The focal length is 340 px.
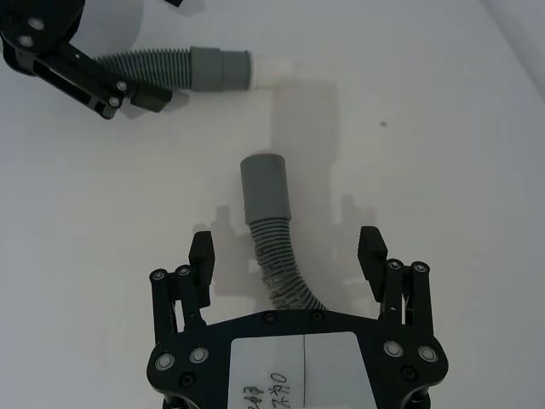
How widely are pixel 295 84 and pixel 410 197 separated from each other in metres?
0.11

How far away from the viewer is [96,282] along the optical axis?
0.641 ft

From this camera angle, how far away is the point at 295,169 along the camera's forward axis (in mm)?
219

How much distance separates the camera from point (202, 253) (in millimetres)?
156

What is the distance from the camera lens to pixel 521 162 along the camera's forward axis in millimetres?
237

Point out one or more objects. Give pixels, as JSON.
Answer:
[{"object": "open cuff", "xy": [263, 188]}]

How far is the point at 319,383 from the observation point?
0.10 metres

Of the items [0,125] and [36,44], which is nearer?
[36,44]

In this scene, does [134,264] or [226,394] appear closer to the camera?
[226,394]

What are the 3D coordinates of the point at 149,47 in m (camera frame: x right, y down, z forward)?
(-0.086, -0.108, 0.229)

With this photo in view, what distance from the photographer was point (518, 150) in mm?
240

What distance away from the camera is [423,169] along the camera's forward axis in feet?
0.74

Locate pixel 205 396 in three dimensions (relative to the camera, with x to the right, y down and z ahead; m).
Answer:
(-0.019, 0.054, 0.093)

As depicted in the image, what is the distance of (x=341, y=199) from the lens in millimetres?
215

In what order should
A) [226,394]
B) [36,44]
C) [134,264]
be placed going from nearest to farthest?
[226,394]
[36,44]
[134,264]

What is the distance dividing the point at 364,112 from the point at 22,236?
0.759ft

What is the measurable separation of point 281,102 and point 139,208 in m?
0.12

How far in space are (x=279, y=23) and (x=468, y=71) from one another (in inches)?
5.88
